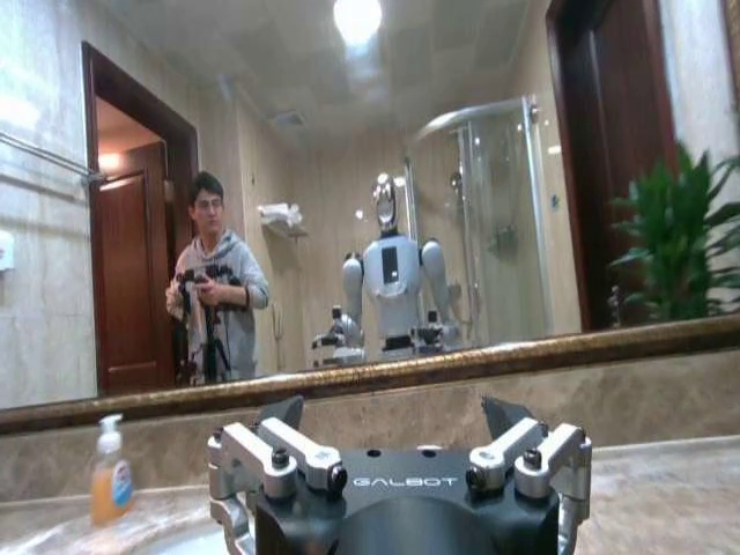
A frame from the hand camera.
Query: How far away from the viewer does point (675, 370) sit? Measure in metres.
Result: Roughly 0.697 metres.
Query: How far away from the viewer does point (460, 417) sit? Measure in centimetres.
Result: Looks like 75.6 centimetres.
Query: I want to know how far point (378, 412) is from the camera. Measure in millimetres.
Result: Approximately 784 millimetres.
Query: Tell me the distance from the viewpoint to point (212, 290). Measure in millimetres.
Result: It's roughly 1748 millimetres from the lens.
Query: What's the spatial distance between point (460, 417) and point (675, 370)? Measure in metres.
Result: Approximately 0.407 metres.
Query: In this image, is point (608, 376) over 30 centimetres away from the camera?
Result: Yes.
